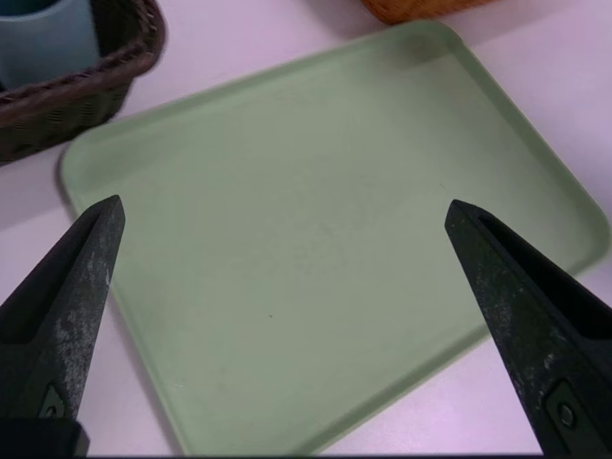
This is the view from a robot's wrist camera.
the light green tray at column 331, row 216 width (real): 27.5 cm.
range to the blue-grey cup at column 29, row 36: 23.2 cm.
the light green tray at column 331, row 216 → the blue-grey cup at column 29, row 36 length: 23.0 cm.
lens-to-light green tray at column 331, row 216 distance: 33.6 cm.
